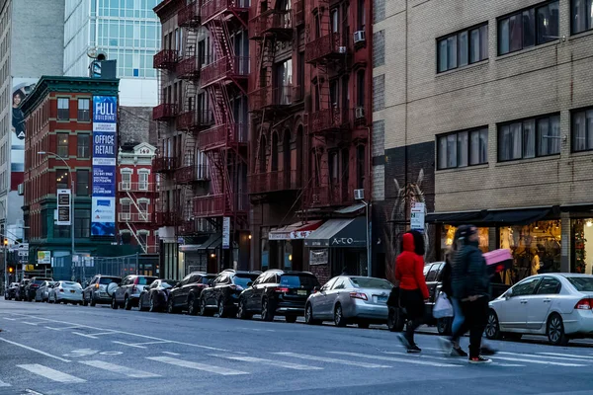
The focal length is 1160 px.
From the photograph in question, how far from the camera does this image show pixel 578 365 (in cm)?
1608

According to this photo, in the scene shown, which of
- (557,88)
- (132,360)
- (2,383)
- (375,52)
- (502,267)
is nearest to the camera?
(2,383)

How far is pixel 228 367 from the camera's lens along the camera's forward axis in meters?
16.2

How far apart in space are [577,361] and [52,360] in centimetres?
806

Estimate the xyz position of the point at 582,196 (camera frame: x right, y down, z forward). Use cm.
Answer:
(810, -4, 3294)

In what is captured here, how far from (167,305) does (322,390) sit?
34244mm

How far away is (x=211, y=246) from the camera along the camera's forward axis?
2436 inches

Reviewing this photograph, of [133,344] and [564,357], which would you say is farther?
[133,344]

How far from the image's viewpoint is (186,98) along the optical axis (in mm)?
68938

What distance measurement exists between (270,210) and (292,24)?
8.94 meters

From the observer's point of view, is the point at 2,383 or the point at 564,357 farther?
the point at 564,357

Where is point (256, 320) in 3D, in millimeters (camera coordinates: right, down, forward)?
(-1306, 4013, 37969)

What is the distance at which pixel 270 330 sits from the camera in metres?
27.7

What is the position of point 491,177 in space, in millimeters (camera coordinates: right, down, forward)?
(6293, -653, 37531)

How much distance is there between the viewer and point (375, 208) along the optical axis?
45219 millimetres

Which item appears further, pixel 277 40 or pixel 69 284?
pixel 69 284

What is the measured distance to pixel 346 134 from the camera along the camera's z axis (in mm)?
47125

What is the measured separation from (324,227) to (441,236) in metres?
7.41

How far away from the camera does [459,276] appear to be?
1630cm

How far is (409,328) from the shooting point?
1834 cm

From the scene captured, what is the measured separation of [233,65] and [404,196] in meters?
17.5

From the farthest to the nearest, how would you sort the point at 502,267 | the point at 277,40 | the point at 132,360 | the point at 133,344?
1. the point at 277,40
2. the point at 502,267
3. the point at 133,344
4. the point at 132,360

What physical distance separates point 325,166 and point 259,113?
7.31 meters
